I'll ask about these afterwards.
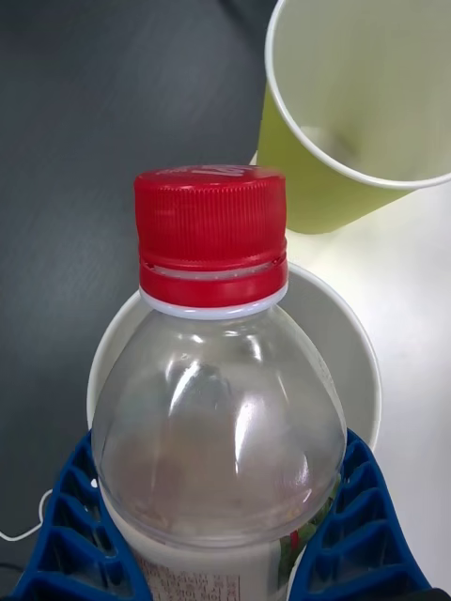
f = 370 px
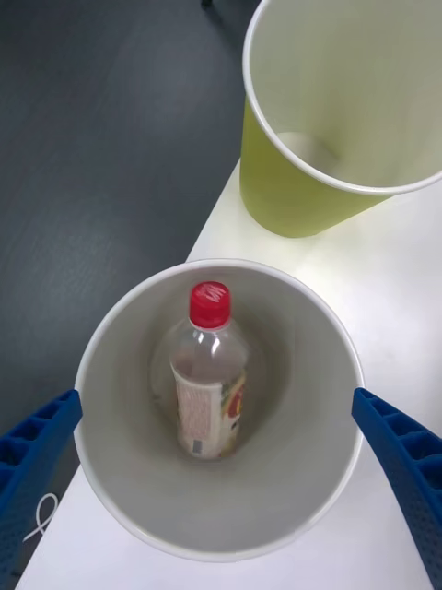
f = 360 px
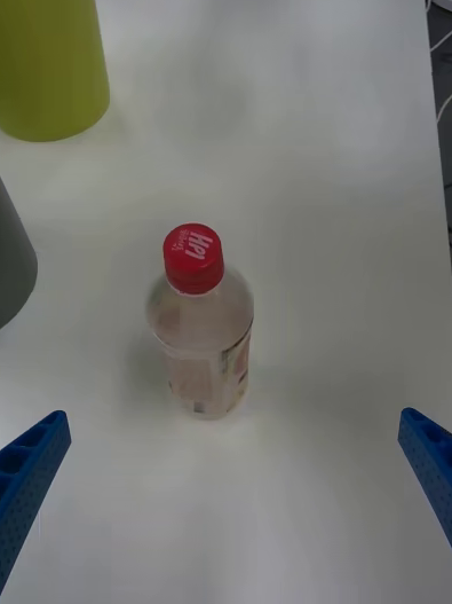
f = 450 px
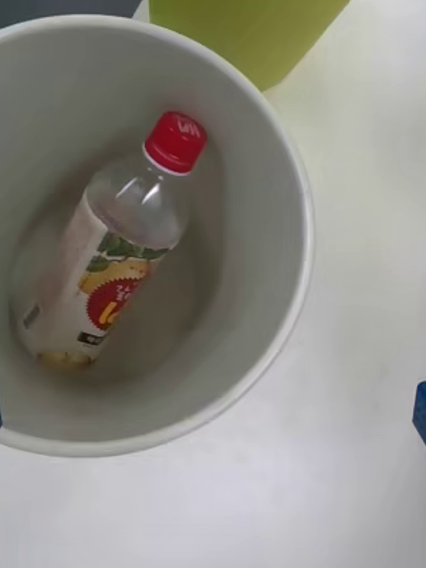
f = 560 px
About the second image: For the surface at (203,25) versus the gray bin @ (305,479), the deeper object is the surface at (203,25).
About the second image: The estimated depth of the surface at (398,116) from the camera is 0.37 metres.
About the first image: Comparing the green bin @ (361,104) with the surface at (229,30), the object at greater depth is the surface at (229,30).
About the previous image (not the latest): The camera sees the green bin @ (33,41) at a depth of 0.46 metres.
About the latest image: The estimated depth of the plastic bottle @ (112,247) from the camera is 0.34 metres.
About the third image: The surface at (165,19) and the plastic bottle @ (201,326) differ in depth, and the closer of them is the plastic bottle @ (201,326).
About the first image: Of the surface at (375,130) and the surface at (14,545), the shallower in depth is the surface at (375,130).
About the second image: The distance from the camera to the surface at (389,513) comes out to 0.48 metres.
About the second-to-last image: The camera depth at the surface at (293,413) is 0.40 metres.
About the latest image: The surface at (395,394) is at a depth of 0.51 metres.
